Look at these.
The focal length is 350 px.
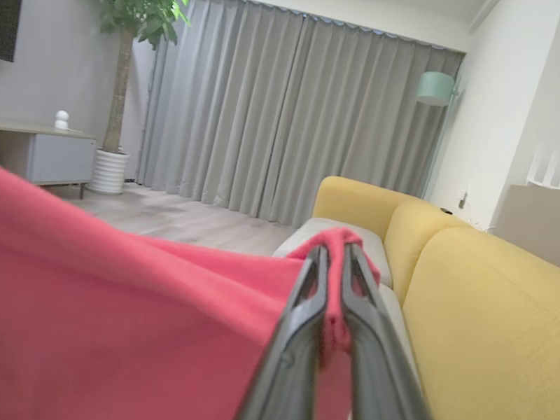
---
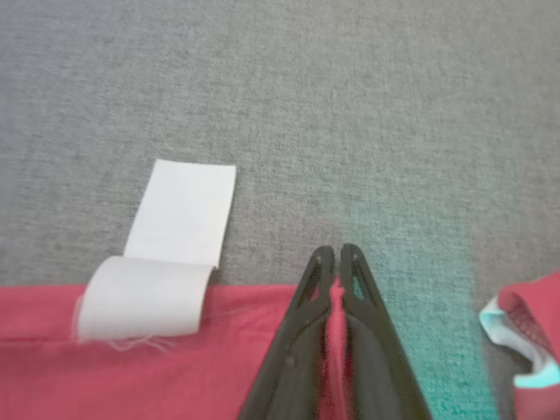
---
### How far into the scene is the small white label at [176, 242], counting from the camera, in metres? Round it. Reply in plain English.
The camera is 0.1 m from the small white label at [176, 242].

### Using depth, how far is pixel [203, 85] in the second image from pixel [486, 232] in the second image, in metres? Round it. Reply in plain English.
Close to 0.1 m.

